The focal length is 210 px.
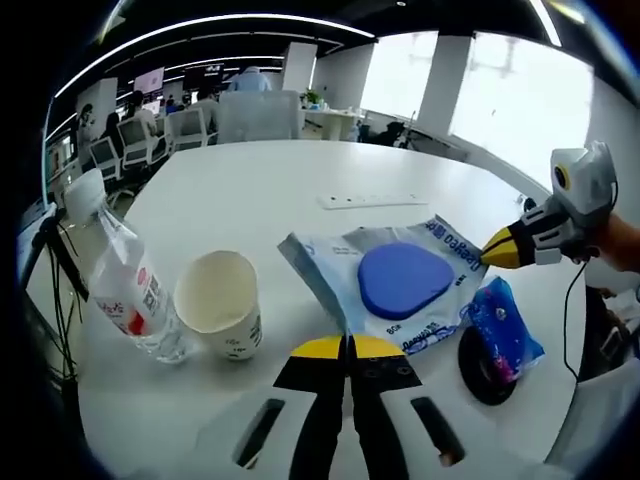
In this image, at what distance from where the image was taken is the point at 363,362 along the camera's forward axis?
0.265 feet

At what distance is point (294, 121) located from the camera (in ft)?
3.264

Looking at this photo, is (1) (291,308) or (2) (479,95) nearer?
(1) (291,308)

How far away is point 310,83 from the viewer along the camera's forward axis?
13.685ft

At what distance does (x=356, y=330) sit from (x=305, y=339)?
0.275ft

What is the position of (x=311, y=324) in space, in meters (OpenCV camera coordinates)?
(-0.029, 0.080, 0.206)

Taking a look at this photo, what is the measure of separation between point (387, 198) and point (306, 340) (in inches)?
14.90

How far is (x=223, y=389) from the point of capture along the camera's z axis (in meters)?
0.133

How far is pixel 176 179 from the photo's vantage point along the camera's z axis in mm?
412

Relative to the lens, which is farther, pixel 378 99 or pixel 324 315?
pixel 378 99

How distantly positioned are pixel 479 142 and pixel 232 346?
287.5cm

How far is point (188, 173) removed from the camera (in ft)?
1.465

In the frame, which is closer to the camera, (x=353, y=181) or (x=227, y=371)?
(x=227, y=371)

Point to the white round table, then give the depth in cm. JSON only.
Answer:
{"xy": [270, 189], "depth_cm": 42.1}

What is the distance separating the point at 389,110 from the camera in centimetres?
307.9

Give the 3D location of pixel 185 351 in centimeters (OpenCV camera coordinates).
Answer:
(-15.0, 10.2, 14.5)

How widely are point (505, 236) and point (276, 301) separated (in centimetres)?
26.6

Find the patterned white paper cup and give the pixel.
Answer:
(222,317)

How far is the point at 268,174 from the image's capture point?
1.581 ft
